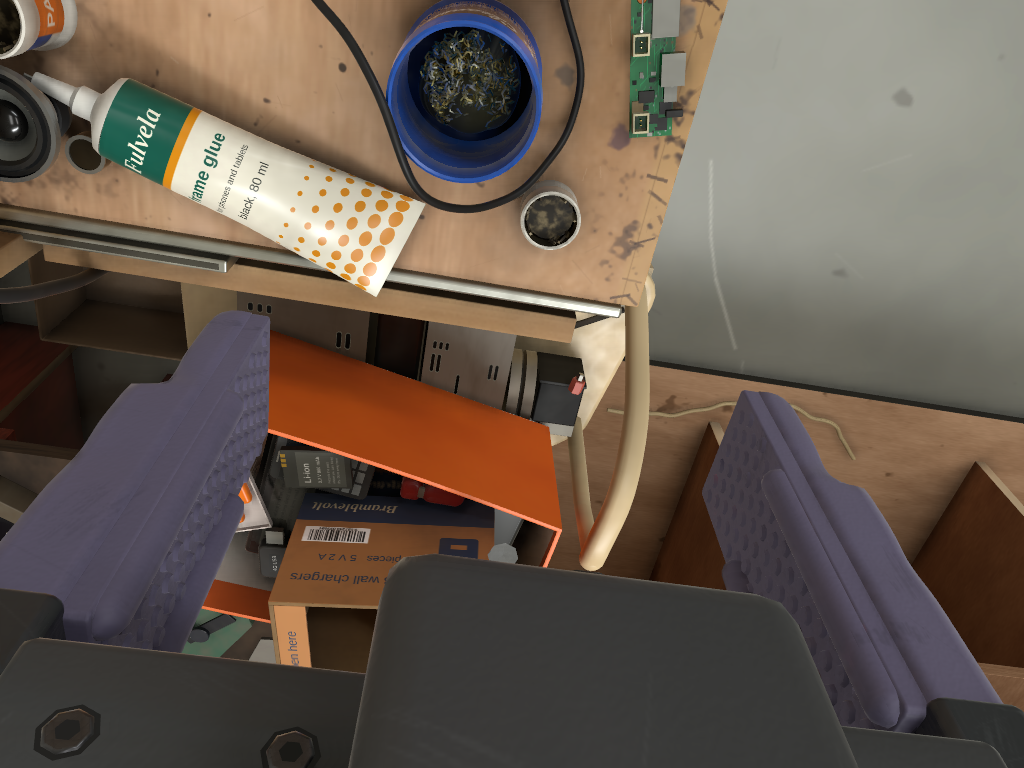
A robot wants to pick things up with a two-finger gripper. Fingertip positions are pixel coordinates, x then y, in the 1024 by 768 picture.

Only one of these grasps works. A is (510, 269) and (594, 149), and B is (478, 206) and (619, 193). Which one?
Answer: A

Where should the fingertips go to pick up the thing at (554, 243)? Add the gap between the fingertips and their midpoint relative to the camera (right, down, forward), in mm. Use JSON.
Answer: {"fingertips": [[502, 245], [599, 175]], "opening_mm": 56, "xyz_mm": [18, -81, 357]}

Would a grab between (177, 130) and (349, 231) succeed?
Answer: No

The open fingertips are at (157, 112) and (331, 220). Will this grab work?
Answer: No

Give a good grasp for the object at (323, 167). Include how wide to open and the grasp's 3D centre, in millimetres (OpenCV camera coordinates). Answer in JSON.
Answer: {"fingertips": [[236, 258], [300, 98]], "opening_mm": 84, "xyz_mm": [-112, -92, 346]}

